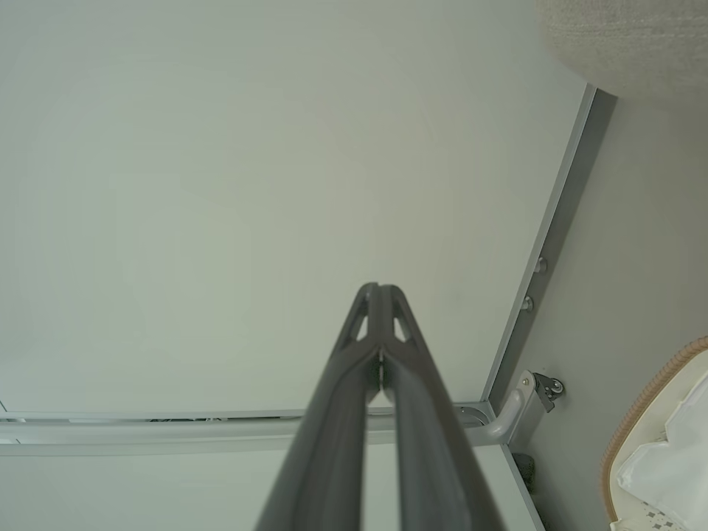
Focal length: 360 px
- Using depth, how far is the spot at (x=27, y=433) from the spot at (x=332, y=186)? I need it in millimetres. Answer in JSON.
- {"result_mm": 805}
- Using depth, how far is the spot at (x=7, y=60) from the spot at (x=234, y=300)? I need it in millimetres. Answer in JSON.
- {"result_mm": 488}
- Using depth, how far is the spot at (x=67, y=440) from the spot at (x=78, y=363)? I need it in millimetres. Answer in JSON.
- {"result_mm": 160}
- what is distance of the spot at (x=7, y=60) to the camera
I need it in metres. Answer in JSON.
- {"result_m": 0.484}
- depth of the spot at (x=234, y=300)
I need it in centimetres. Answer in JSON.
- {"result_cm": 71.7}
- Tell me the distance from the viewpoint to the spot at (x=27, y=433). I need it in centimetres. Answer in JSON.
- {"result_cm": 73.6}
